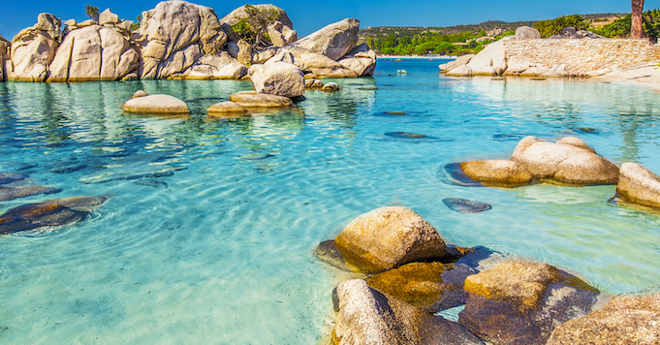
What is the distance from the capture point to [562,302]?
4.53 metres

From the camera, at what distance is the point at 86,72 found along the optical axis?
3930 cm

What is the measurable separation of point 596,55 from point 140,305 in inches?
1651

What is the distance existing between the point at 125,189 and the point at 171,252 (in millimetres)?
3047

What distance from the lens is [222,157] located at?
1087cm

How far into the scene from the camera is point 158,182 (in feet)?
28.6

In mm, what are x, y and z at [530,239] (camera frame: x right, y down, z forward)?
(2446, 807, 6226)

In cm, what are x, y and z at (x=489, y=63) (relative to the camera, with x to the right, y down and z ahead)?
(1422, -986, 4403)

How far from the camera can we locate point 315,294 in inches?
192

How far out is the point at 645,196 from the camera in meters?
7.31

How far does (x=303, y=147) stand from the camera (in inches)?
477

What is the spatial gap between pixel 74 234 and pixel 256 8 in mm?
45369

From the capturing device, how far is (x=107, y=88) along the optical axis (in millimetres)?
31787

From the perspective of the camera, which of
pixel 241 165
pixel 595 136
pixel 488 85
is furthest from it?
pixel 488 85

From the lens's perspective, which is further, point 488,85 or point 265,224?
point 488,85

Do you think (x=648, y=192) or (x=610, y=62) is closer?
(x=648, y=192)

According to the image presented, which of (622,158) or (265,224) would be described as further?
(622,158)

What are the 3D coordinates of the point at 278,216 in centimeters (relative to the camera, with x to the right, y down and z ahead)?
(-75, 61, 704)

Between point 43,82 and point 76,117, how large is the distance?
2424cm

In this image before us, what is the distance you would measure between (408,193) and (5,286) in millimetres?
5730

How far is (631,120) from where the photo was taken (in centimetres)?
1652

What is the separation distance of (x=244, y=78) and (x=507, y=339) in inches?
1607

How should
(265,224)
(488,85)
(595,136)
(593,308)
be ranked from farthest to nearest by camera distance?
(488,85) > (595,136) > (265,224) > (593,308)
